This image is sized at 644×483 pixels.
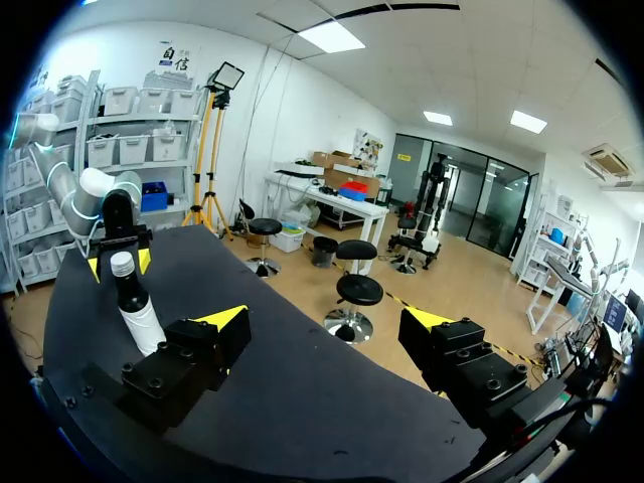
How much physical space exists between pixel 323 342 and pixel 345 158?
131.48 inches

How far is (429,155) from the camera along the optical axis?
471.3 centimetres

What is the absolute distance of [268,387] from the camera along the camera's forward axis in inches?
10.83

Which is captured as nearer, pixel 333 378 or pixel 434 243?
pixel 333 378

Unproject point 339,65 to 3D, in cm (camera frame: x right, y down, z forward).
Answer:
(18.4, -246.8, 231.4)

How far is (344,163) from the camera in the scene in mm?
3367

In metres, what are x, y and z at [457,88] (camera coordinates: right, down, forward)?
(1.752, -2.006, 1.905)

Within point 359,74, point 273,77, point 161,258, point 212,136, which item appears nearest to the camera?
point 161,258

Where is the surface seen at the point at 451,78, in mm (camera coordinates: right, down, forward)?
(1560, -1985, 1747)

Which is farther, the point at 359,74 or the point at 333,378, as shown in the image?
the point at 359,74

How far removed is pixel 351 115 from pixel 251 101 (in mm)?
2116

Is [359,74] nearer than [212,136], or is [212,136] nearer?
[212,136]

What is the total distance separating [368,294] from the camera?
1.28 meters

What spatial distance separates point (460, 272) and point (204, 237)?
10.499 feet

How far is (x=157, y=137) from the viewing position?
1.14 m

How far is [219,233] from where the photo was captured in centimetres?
246.5

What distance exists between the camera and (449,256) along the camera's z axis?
3241mm

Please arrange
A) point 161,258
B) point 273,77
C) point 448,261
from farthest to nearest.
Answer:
point 448,261 → point 273,77 → point 161,258

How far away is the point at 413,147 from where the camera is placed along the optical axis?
4.96 metres

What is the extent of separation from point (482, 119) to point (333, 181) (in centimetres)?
291.3

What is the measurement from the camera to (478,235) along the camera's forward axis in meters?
4.21

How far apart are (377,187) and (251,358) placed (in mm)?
3456

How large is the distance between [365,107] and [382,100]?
43.2cm
